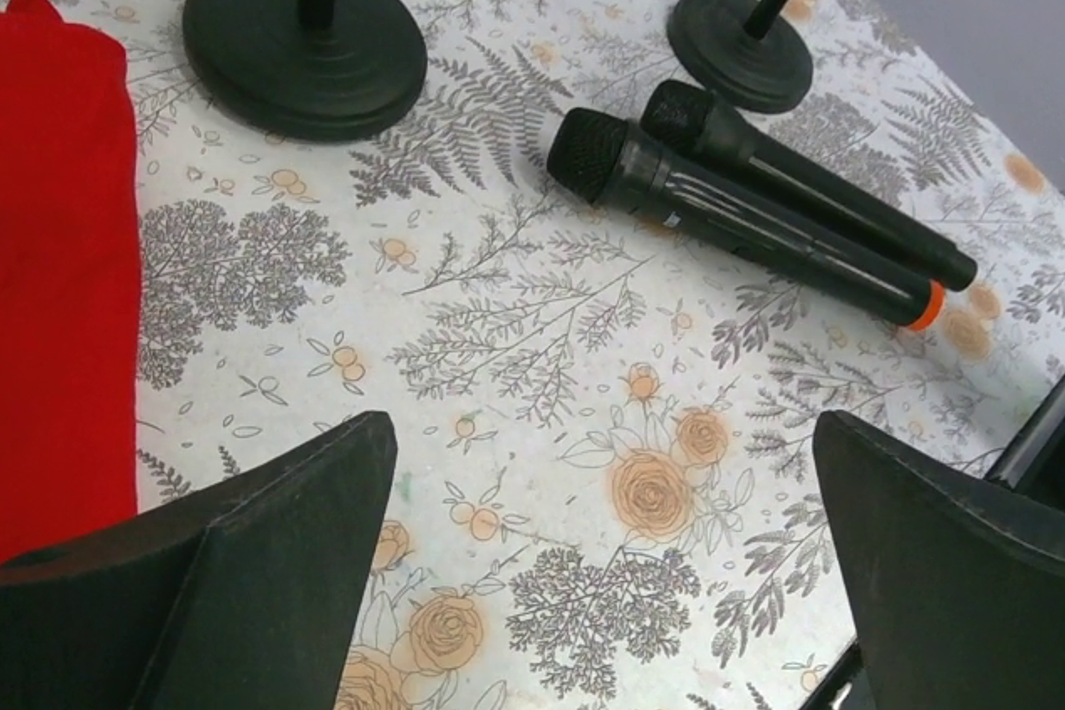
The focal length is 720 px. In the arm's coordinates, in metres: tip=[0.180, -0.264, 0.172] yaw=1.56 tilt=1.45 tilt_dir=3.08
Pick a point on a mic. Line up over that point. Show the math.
Mic: pixel (607, 163)
Spot straight below the gripper: (454, 586)
Offset right in the image ≈ 0.044 m
Offset up in the image ≈ 0.199 m
Image right, in the arm's axes = (cos(yaw), sin(yaw)) = (cos(1.56), sin(1.56)) = (0.011, 1.000)
Image up, in the arm's axes = (-sin(yaw), cos(yaw)) = (-1.000, 0.011)
Move = offset right × image right + offset up × image up = 0.044 × (0.011, 1.000) + 0.199 × (-1.000, 0.011) = (-0.199, 0.046) m
Target = tip + move = (0.180, -0.264) + (-0.199, 0.046) = (-0.019, -0.218) m
Distance to move = √((-0.199)² + 0.046²) = 0.204 m
Lined up before moving (within 0.02 m)? 0.204 ≥ 0.02, so no
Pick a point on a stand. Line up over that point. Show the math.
Stand: pixel (306, 51)
Spot straight below the gripper: (454, 586)
Offset right in the image ≈ -0.107 m
Offset up in the image ≈ 0.233 m
Image right, in the arm's axes = (cos(yaw), sin(yaw)) = (cos(1.56), sin(1.56)) = (0.011, 1.000)
Image up, in the arm's axes = (-sin(yaw), cos(yaw)) = (-1.000, 0.011)
Move = offset right × image right + offset up × image up = -0.107 × (0.011, 1.000) + 0.233 × (-1.000, 0.011) = (-0.234, -0.104) m
Target = tip + move = (0.180, -0.264) + (-0.234, -0.104) = (-0.054, -0.368) m
Distance to move = √((-0.234)² + (-0.104)²) = 0.256 m
Lined up before moving (within 0.02 m)? 0.256 ≥ 0.02, so no
